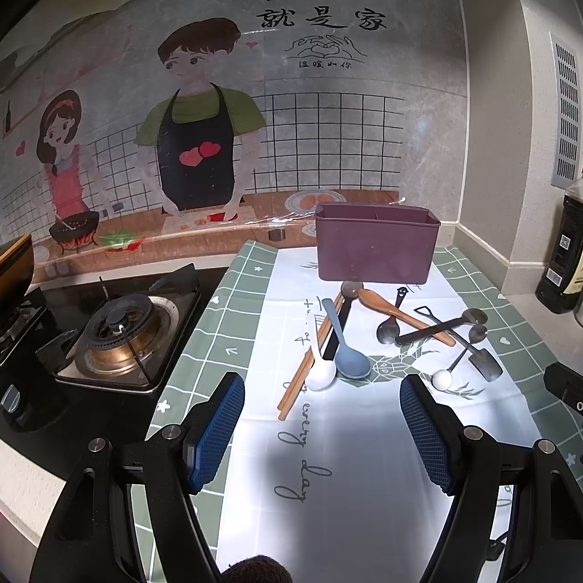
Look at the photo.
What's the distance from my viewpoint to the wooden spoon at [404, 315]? 34.5 cm
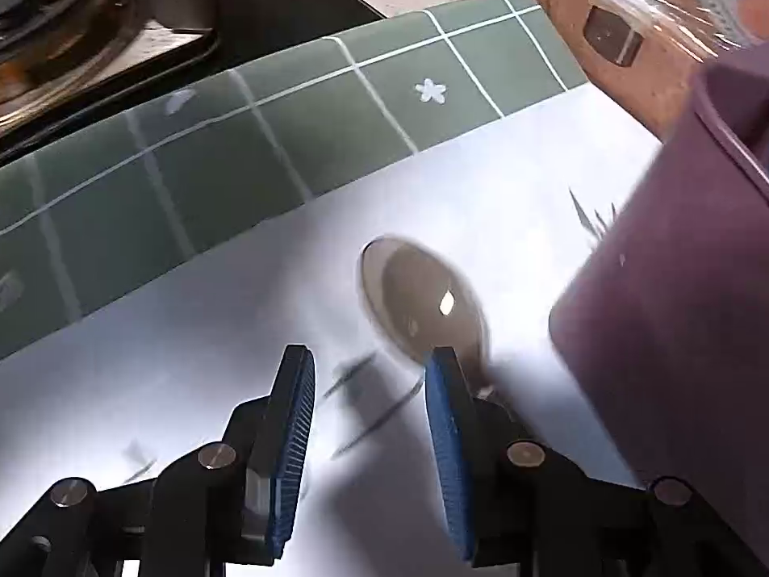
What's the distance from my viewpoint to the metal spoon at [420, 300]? 16.5 cm
